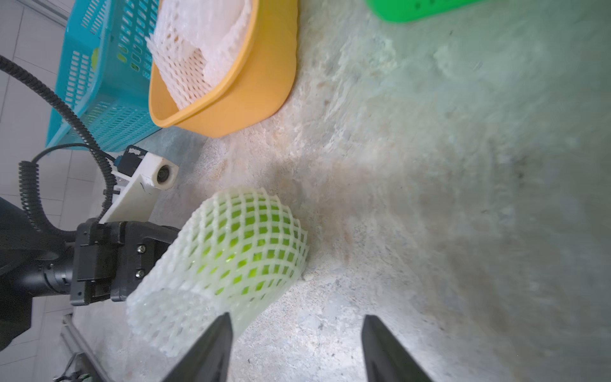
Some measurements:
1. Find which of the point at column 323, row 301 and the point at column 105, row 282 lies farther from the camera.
The point at column 105, row 282
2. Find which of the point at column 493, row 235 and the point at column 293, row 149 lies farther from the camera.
The point at column 293, row 149
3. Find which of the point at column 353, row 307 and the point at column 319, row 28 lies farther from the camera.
The point at column 319, row 28
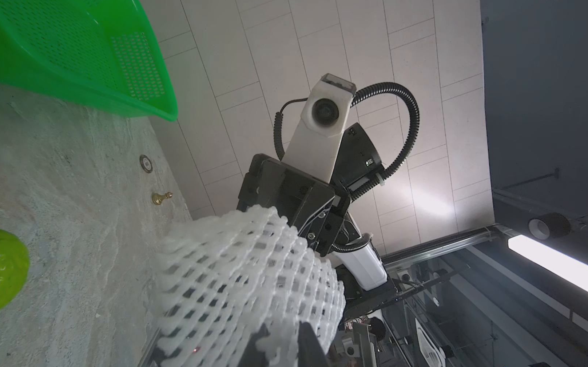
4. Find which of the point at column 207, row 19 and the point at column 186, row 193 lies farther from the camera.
The point at column 186, row 193
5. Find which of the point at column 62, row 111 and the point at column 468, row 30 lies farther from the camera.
The point at column 468, row 30
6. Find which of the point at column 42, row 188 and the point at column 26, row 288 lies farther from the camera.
The point at column 42, row 188
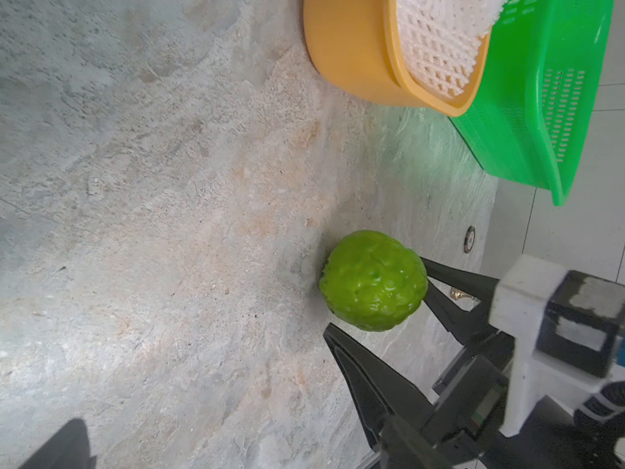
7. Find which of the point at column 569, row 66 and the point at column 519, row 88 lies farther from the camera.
The point at column 569, row 66
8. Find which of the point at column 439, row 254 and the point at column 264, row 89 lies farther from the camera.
The point at column 439, row 254
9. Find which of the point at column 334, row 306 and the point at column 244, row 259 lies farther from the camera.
The point at column 334, row 306
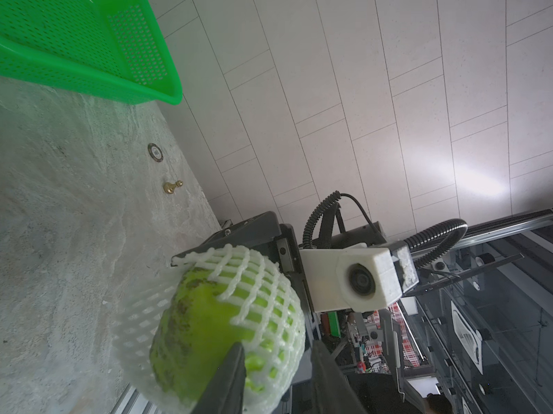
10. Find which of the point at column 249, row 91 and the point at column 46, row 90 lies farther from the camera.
The point at column 249, row 91
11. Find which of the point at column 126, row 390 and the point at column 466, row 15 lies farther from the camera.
The point at column 466, row 15
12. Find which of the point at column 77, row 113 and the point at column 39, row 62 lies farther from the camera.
The point at column 77, row 113
